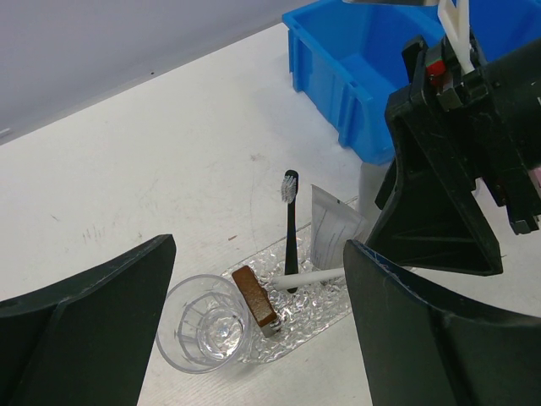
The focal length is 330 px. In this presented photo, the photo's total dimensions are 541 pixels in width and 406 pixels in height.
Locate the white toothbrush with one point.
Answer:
(308, 276)

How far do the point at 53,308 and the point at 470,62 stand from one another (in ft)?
0.544

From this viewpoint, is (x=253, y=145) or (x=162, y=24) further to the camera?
(x=162, y=24)

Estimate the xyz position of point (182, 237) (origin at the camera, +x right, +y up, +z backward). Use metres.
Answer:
(-0.113, -0.040, -0.433)

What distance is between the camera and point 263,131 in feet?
1.670

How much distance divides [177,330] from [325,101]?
360mm

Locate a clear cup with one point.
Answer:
(204, 326)

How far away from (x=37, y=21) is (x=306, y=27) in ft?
1.276

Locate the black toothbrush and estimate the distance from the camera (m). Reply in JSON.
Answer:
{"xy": [292, 237], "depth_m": 0.288}

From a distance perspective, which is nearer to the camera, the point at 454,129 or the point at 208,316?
the point at 454,129

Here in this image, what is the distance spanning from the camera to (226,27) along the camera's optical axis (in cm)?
63.5

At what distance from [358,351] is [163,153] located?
1.241 feet

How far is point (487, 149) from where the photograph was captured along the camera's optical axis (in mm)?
141

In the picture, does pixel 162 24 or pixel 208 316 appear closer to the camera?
pixel 208 316

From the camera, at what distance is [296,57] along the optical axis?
48.2 centimetres

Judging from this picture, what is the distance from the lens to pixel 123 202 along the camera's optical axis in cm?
46.6

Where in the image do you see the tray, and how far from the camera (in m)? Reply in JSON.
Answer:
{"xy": [330, 304], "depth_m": 0.375}

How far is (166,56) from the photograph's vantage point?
612 mm

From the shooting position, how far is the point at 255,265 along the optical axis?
1.326 feet

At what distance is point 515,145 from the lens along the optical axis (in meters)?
0.136

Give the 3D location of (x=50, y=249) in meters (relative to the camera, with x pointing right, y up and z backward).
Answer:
(-0.291, -0.056, -0.438)
